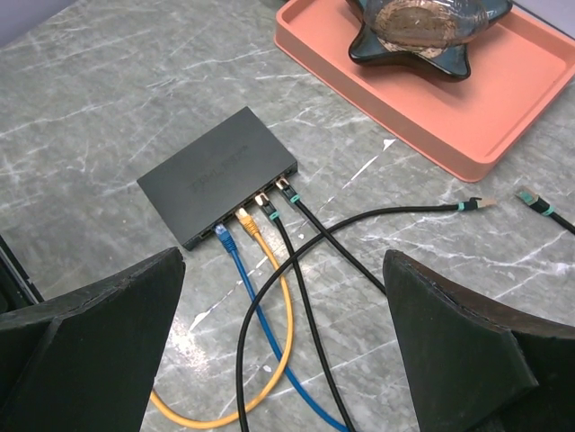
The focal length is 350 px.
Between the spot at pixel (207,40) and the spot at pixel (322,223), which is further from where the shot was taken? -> the spot at pixel (207,40)
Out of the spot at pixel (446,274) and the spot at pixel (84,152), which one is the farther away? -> the spot at pixel (84,152)
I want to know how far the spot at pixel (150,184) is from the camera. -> 0.400 metres
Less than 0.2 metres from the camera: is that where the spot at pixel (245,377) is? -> no
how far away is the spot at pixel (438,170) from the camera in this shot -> 0.422 metres
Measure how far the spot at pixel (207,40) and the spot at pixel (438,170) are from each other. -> 0.365 metres
